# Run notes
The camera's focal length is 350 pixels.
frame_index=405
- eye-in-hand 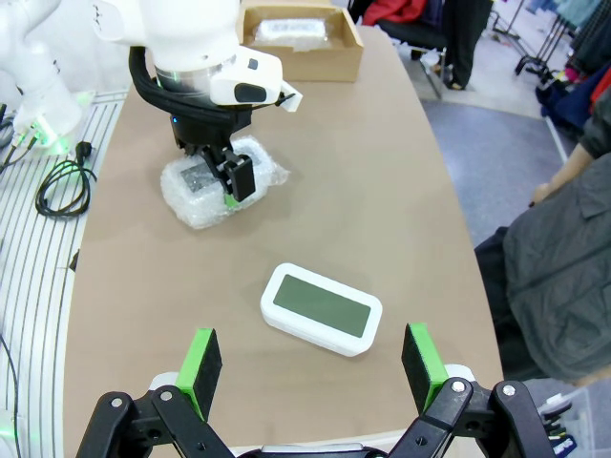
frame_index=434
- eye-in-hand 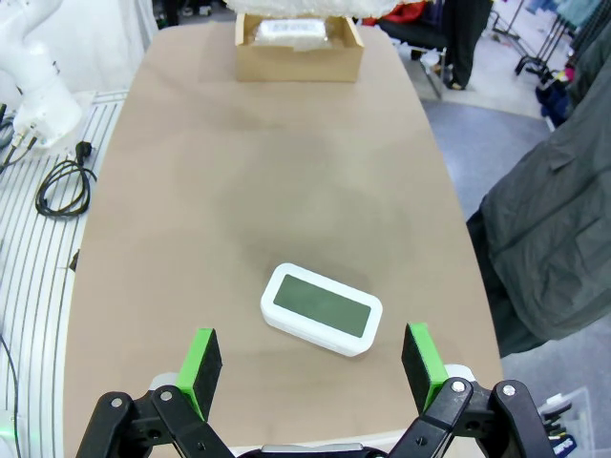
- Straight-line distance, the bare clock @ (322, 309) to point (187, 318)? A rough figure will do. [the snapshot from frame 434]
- 0.17 m.
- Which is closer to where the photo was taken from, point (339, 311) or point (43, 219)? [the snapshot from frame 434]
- Point (339, 311).
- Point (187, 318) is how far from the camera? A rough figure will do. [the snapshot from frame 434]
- 0.41 m.
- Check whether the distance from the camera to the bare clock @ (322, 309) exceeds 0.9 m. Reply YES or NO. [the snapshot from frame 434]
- NO.
